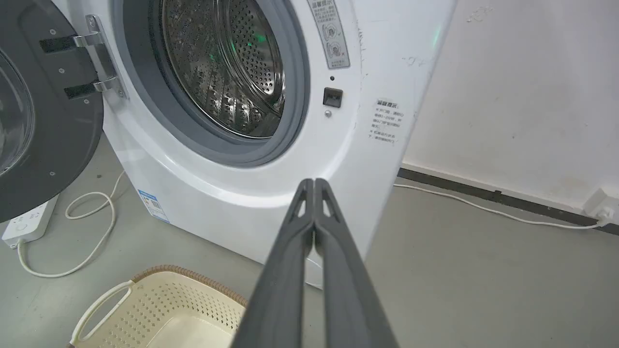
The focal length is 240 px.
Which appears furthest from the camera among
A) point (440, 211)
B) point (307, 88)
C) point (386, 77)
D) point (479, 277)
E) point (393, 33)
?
point (440, 211)

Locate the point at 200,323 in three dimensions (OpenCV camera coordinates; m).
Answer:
(-0.235, 0.332, 0.511)

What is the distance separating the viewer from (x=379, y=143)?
0.902 ft

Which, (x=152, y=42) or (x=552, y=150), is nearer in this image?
(x=152, y=42)

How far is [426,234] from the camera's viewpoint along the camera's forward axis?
71.2cm

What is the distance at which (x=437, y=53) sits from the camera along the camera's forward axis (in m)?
0.207

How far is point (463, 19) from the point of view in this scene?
0.588 metres

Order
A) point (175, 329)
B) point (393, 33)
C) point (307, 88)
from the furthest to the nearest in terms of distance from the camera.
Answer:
point (175, 329) > point (307, 88) > point (393, 33)

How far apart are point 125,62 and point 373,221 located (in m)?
0.480

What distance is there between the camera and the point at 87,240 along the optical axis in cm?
66.0

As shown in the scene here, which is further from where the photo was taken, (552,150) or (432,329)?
(552,150)

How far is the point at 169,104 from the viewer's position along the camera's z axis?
0.449 metres

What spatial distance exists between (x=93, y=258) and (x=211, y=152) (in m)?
0.513

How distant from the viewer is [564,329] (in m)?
0.507

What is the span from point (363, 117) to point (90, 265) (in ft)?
2.571

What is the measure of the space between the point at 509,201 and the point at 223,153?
0.906m

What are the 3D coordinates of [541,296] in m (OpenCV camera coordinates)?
(0.592, 0.316, 0.567)

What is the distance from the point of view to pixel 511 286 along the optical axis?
588mm

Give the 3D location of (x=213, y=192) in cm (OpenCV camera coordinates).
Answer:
(-19.5, 4.2, 49.1)

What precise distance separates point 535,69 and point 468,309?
622 mm

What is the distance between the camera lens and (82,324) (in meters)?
0.363

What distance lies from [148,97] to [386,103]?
1.341ft

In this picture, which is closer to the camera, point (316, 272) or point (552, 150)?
point (316, 272)
